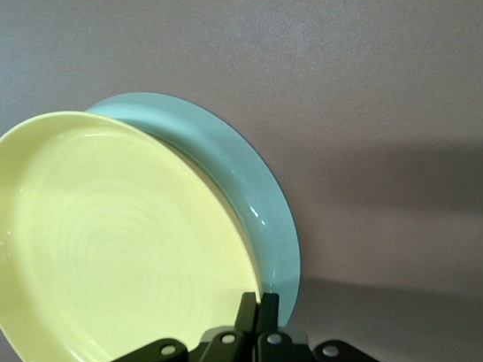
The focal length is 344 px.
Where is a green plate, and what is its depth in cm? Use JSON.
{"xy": [257, 198], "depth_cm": 17.2}
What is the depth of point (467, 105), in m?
0.138
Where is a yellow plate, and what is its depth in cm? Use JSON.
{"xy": [105, 252], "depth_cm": 20.1}
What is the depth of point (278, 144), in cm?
16.7
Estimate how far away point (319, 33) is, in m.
0.148
